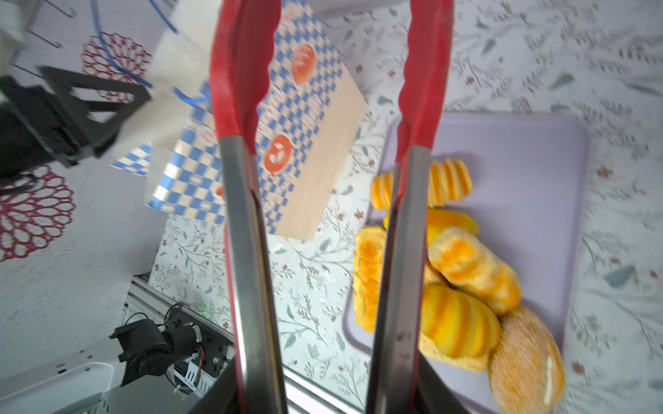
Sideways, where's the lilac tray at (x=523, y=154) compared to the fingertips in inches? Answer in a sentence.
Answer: I need to move sideways to line up with the lilac tray, and the move is 11.1in right.
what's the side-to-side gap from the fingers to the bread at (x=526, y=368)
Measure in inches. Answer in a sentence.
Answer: The off-center distance of the bread at (x=526, y=368) from the gripper centerline is 8.3in right.
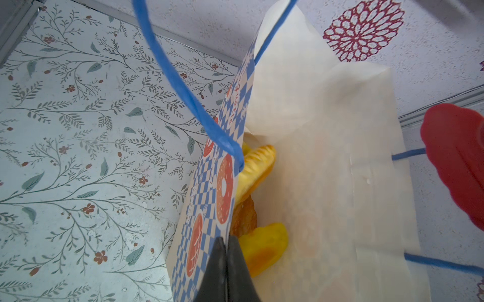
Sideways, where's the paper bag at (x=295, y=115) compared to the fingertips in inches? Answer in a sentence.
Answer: I need to move sideways to line up with the paper bag at (x=295, y=115), and the move is 4.2in right.
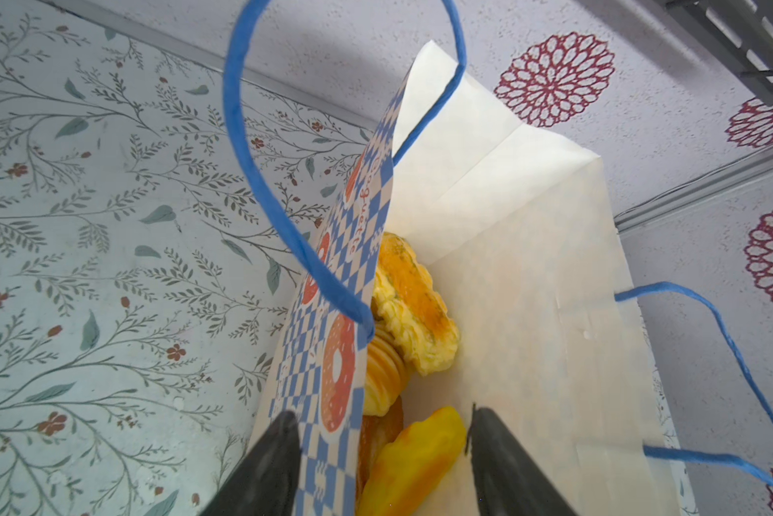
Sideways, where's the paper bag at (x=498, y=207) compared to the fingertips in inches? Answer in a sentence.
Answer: I need to move sideways to line up with the paper bag, and the move is 4.0in right.
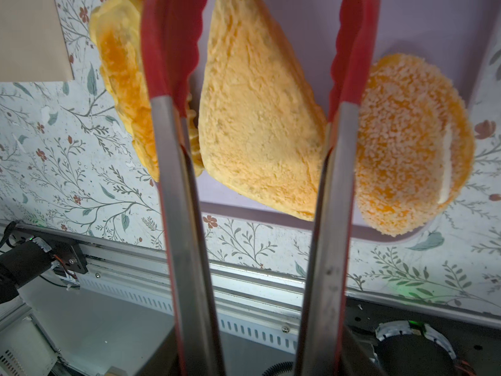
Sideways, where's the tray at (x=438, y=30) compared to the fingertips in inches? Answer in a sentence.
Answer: I need to move sideways to line up with the tray, and the move is 4.4in right.
